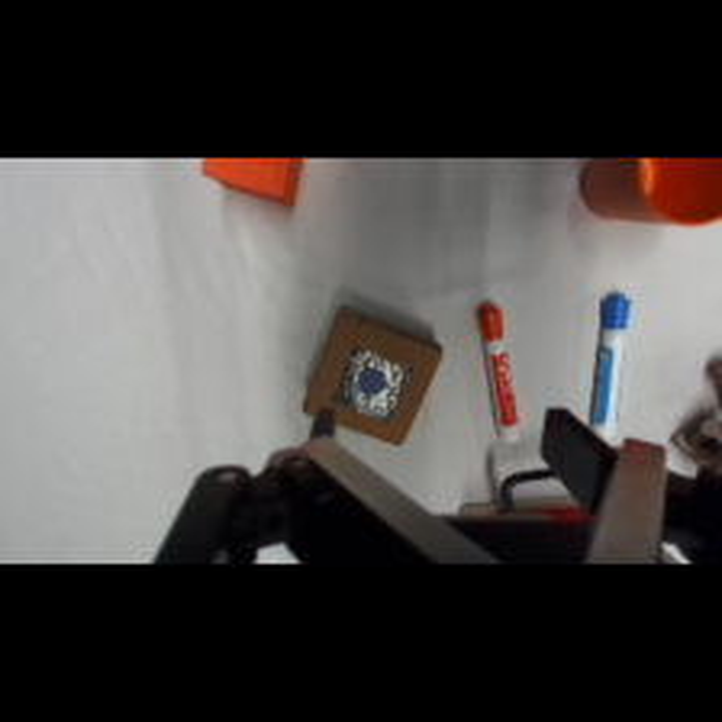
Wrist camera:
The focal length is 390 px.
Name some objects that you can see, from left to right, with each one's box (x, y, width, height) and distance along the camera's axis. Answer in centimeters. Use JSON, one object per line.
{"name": "brown square box", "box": [303, 309, 139, 136], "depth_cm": 29.7}
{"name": "red marker", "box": [477, 303, 45, 139], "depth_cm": 32.2}
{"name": "orange cup", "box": [580, 158, 142, 68], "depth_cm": 28.6}
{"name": "blue marker", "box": [590, 293, 42, 145], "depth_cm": 33.4}

